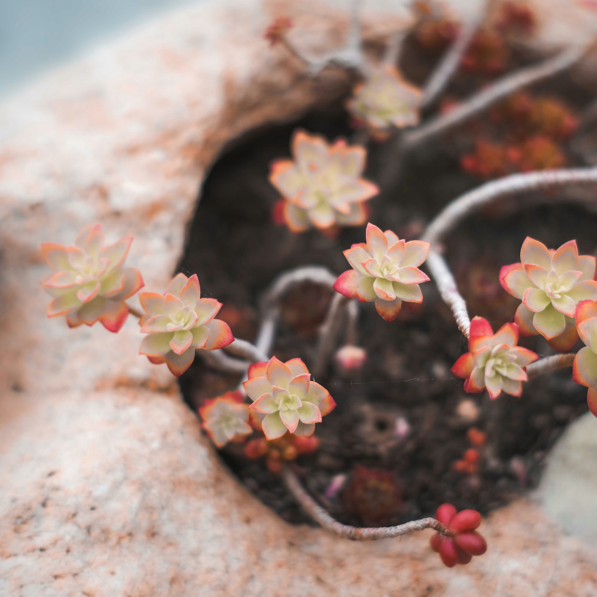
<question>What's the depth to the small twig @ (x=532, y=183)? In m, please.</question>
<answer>0.222 m.</answer>
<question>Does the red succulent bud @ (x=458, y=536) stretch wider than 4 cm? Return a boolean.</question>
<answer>False</answer>
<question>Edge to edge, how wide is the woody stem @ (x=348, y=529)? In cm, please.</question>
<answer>0.4 cm.</answer>
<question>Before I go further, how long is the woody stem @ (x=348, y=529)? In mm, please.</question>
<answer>51 mm.</answer>
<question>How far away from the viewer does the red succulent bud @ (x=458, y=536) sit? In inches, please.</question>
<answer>6.9 in.</answer>
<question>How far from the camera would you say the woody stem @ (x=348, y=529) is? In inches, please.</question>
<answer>7.6 in.</answer>
